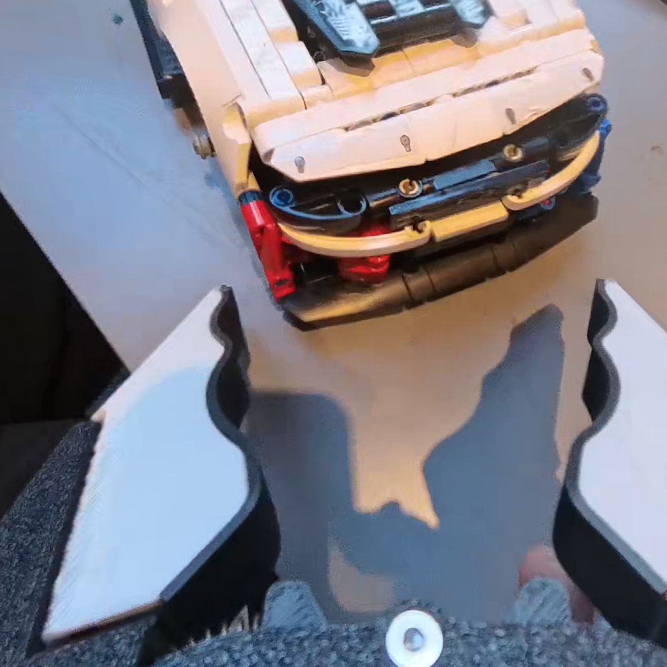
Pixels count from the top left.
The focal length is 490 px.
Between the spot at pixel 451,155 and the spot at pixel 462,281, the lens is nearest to the spot at pixel 451,155.
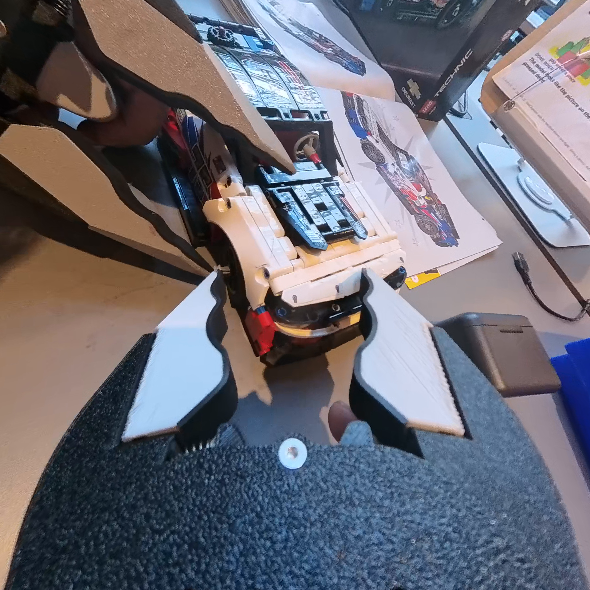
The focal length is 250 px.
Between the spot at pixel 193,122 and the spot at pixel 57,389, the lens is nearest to the spot at pixel 57,389.
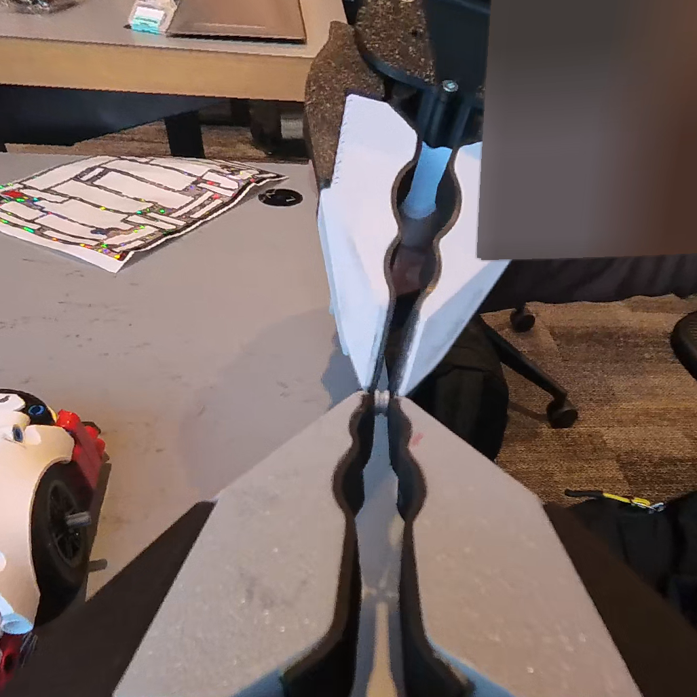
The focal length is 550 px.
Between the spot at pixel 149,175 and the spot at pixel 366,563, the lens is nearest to the spot at pixel 366,563.
